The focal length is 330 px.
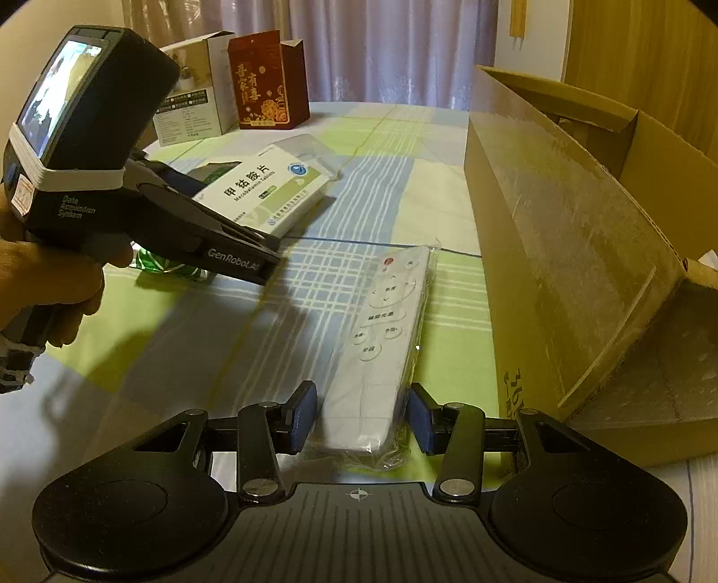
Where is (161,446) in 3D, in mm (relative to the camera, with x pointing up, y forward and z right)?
(-35, 71, -51)

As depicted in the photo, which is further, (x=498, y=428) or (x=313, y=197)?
(x=313, y=197)

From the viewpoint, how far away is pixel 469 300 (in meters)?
0.218

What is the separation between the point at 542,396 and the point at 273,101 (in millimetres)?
520

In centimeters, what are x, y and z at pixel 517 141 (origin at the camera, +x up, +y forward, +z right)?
(8.8, 14.5, 8.2)

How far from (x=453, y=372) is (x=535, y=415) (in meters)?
0.097

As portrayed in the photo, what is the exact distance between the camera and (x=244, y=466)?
6.5 centimetres

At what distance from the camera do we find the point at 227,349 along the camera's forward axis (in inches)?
7.71

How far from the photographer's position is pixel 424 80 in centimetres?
115.9

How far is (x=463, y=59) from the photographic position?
103.6 cm

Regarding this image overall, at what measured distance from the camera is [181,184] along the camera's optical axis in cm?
21.8

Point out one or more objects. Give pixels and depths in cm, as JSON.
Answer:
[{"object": "bagged white remote", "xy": [382, 341], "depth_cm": 15.4}, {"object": "checked tablecloth", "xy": [202, 350], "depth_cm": 19.5}]

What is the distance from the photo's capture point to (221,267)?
0.153 meters

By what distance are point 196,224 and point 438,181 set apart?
0.273 m

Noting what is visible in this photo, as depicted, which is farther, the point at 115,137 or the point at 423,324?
the point at 423,324

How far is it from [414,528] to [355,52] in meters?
1.563

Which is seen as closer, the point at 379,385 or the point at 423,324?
the point at 379,385

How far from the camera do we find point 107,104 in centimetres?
7.8
